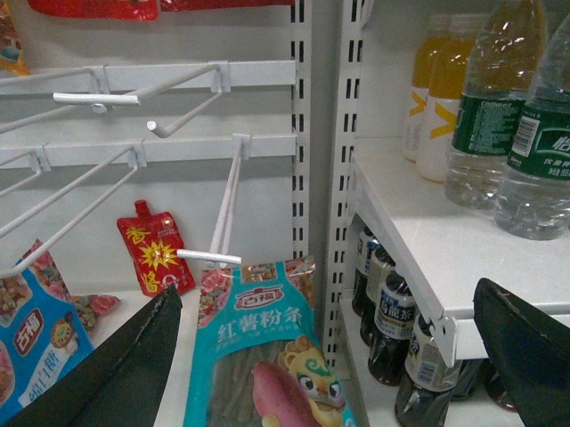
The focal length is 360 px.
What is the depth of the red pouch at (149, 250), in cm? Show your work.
Actual size ≈ 8.8 cm
Opposite edges: (131, 257), (181, 239)
Apparent size = √((181 - 131)² + (257 - 239)²) = 53 px
Depth = focal length × actual size / apparent size = 360 × 8.8 / 53 = 59.8 cm
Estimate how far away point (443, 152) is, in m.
0.421
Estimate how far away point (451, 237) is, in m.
0.341
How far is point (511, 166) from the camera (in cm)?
32.4
